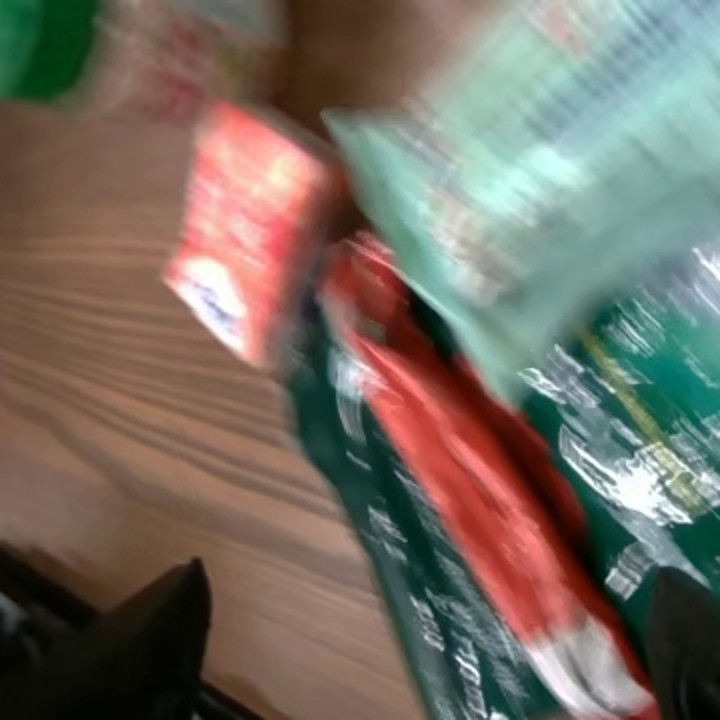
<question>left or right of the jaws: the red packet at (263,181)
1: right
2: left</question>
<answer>2</answer>
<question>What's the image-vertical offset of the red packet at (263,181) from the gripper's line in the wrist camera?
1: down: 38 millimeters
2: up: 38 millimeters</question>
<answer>2</answer>
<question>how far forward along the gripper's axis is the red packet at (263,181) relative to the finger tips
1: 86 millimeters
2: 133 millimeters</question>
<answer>2</answer>
